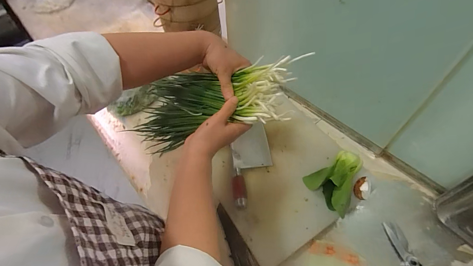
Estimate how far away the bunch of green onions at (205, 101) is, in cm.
46.0
